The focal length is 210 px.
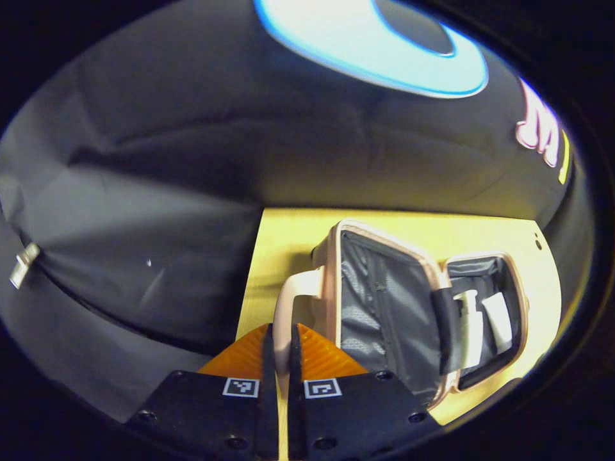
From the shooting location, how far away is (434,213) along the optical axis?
0.483 m

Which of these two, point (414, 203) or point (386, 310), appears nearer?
point (386, 310)

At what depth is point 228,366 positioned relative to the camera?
0.076 meters

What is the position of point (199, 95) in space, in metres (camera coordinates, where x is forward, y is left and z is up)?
(0.151, 0.109, 0.164)

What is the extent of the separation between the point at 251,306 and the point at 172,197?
0.840ft

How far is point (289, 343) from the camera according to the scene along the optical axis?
110mm

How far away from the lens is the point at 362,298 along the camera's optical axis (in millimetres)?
257

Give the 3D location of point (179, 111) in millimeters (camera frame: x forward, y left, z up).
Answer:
(163, 141, 156)

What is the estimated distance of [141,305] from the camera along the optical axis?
0.995ft

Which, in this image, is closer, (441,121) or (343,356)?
(343,356)

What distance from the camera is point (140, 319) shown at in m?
0.292

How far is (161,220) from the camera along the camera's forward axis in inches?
12.27

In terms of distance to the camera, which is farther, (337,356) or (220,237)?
(220,237)

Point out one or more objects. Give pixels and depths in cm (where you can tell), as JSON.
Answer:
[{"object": "metal clip", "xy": [24, 264]}, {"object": "pink suitcase", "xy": [381, 307], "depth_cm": 25.4}]

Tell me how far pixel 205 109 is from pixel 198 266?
350 mm

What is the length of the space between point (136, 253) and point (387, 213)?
56.3cm

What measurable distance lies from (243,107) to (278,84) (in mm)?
50

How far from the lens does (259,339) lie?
110 mm
